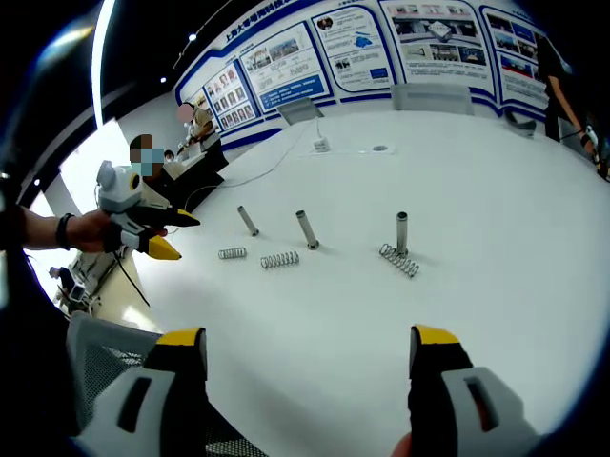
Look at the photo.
> what is distance of the surface at column 282, row 301 to the camera
Round it.
From the viewpoint of this photo, the surface at column 282, row 301 is 23 cm away.
> Tell me the distance from the viewpoint to the pins seen at column 305, row 229. Round it.
Measured from the camera, the pins seen at column 305, row 229 is 26 cm away.
> Okay, the surface at column 457, row 172 versus the surface at column 265, row 165: which one's closer to the camera?
When the surface at column 457, row 172 and the surface at column 265, row 165 are compared by distance to the camera, the closer is the surface at column 457, row 172.
> Check which of the surface at column 211, row 278 and the surface at column 180, row 138 is farther from the camera.
Comparing the surface at column 211, row 278 with the surface at column 180, row 138, the object at greater depth is the surface at column 180, row 138.
> What's the camera's distance to the surface at column 177, row 288? Round it.
In this image, the depth of the surface at column 177, row 288 is roughly 30 cm.
